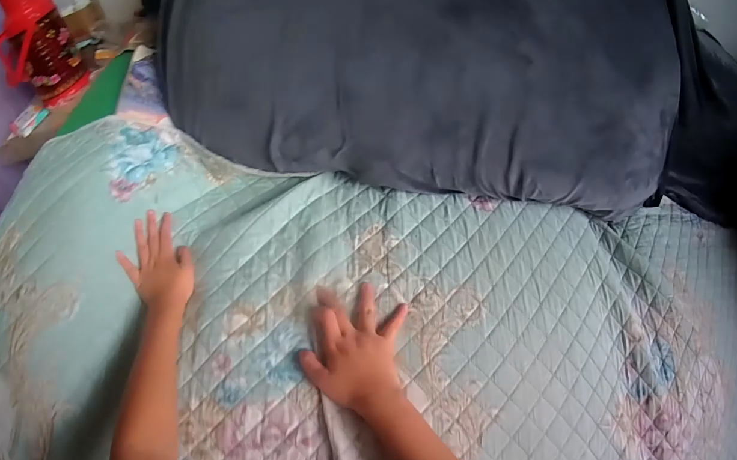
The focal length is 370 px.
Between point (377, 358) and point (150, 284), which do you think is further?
point (150, 284)

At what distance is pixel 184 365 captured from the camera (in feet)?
1.266

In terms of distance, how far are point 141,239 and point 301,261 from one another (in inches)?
9.47

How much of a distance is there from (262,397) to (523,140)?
455 millimetres

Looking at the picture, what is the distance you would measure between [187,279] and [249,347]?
0.467ft

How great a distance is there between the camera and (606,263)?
1.731 feet

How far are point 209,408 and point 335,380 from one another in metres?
0.151

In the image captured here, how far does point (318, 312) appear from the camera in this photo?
1.345ft

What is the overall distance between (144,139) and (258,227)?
8.78 inches

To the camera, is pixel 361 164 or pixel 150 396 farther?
pixel 361 164

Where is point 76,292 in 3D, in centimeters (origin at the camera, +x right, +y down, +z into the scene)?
(-36.1, 6.7, 35.1)

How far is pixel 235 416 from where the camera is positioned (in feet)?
1.148

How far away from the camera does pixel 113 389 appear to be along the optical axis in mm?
362

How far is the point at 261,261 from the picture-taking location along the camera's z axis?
0.470 metres

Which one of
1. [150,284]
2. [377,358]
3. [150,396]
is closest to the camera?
[150,396]

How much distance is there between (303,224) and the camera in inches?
19.65

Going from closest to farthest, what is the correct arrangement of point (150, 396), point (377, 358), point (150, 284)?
point (150, 396), point (377, 358), point (150, 284)

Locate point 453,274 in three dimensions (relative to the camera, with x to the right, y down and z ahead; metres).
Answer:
(0.111, 0.055, 0.473)

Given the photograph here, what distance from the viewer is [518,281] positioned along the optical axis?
0.475m

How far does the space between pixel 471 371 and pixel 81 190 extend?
548 millimetres

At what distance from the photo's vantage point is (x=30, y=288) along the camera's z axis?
30.2 cm

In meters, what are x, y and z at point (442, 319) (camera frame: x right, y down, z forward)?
(0.091, 0.106, 0.435)
